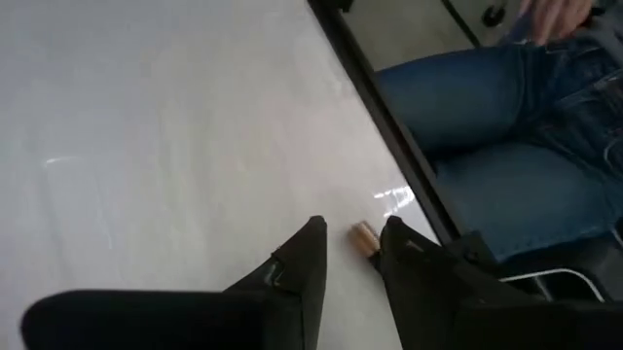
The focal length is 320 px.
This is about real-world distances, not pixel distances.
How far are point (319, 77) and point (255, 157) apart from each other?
0.07 metres

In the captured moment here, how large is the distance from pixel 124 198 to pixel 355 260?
0.10 meters

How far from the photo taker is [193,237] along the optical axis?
130 mm

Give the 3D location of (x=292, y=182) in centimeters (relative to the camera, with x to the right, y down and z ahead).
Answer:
(-1.1, 0.2, 15.5)

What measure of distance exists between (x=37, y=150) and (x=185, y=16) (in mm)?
101

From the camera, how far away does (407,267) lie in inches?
2.97

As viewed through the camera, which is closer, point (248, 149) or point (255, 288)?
point (255, 288)

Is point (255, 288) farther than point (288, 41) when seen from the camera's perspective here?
No

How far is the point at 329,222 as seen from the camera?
0.502 feet

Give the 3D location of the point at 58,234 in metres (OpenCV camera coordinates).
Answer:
(-0.094, 0.021, 0.115)

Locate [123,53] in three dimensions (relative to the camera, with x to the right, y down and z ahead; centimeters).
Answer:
(-9.3, -6.1, 15.2)

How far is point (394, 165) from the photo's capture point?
18.1cm

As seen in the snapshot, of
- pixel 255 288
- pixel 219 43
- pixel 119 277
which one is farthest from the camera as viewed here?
pixel 219 43

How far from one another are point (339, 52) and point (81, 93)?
141 millimetres

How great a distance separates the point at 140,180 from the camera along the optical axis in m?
0.13

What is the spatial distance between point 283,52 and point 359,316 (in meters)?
0.15

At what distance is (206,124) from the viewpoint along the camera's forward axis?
15.2 centimetres

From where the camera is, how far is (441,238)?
0.541ft

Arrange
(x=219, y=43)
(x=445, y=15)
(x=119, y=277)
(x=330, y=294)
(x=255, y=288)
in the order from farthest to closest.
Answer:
1. (x=445, y=15)
2. (x=219, y=43)
3. (x=330, y=294)
4. (x=119, y=277)
5. (x=255, y=288)

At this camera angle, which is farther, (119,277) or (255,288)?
(119,277)

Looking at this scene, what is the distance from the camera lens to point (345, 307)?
139 millimetres

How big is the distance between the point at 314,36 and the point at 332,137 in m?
0.07

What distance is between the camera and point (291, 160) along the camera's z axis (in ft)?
0.52
